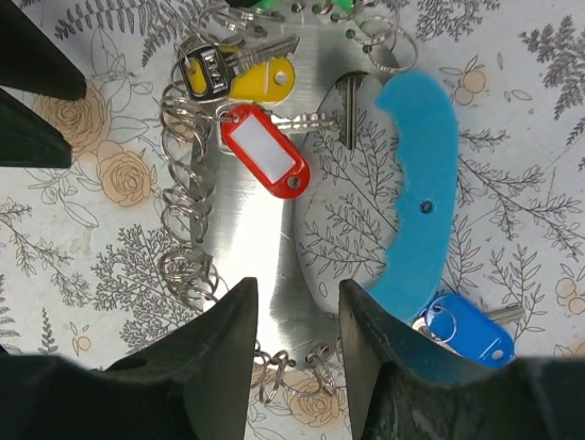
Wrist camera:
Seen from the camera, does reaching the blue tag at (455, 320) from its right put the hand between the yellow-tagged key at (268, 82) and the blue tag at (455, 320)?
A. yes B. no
B. no
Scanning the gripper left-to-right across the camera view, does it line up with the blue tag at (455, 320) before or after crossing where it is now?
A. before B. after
B. after
